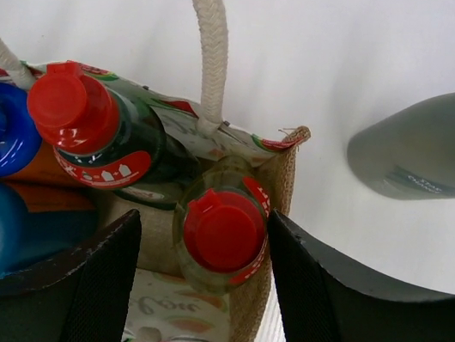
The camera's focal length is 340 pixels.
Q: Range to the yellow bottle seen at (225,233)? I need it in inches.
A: about 4.4in
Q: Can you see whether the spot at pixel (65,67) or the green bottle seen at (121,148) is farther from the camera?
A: the green bottle seen at (121,148)
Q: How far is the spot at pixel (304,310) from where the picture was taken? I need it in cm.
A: about 9.2cm
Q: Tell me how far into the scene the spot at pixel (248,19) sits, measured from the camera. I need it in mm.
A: about 336mm
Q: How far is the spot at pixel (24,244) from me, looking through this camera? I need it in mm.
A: about 181mm
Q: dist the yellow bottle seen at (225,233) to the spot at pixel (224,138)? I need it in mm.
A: about 82mm
